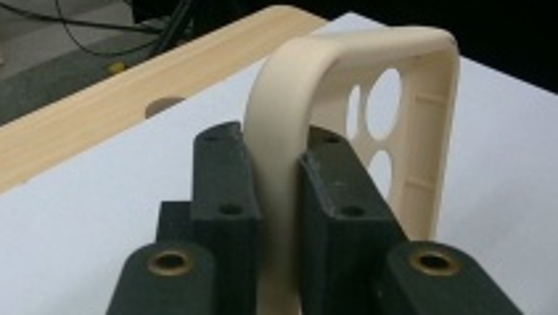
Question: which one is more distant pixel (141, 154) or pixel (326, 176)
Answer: Pixel (141, 154).

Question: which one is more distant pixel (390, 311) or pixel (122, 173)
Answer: Pixel (122, 173).

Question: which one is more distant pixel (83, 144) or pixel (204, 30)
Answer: Pixel (204, 30).

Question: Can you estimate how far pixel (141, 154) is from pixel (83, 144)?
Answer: Roughly 67 mm.

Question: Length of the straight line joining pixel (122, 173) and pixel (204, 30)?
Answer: Roughly 1208 mm.

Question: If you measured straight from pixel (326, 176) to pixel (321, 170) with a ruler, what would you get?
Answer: Roughly 2 mm.

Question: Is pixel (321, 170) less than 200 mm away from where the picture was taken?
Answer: Yes.

